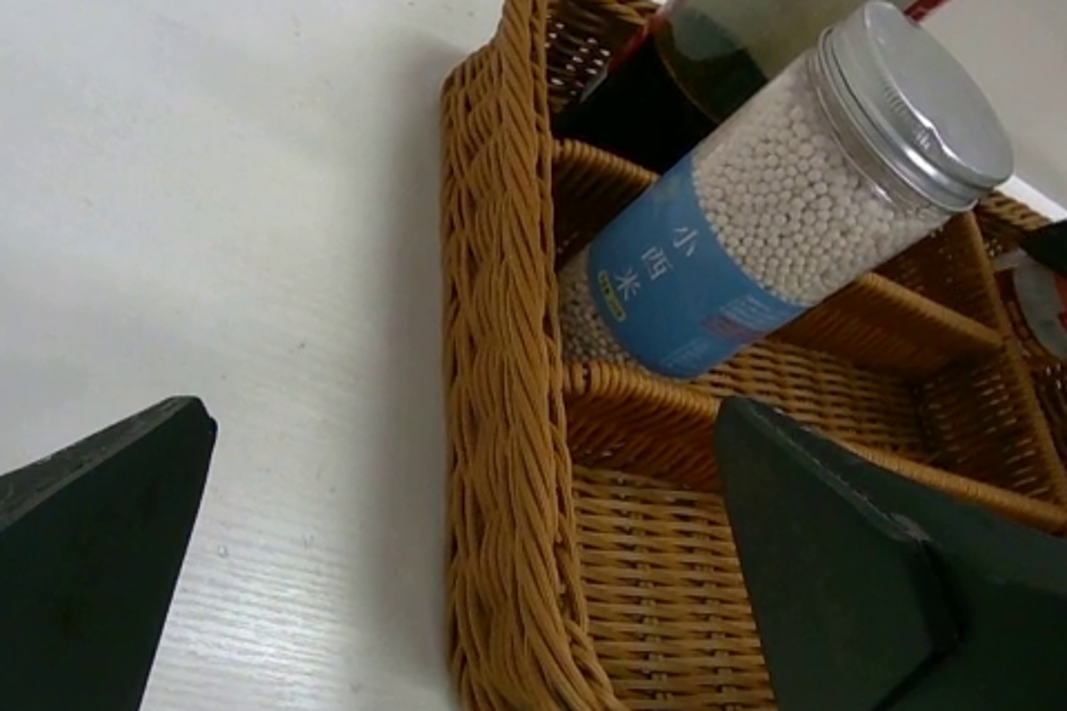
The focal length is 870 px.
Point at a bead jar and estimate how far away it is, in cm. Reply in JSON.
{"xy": [874, 141], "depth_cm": 20.6}
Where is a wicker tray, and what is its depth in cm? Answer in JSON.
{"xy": [619, 554], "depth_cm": 28.7}
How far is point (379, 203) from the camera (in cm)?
31.5
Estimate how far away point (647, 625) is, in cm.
28.0
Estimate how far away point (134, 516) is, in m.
0.120
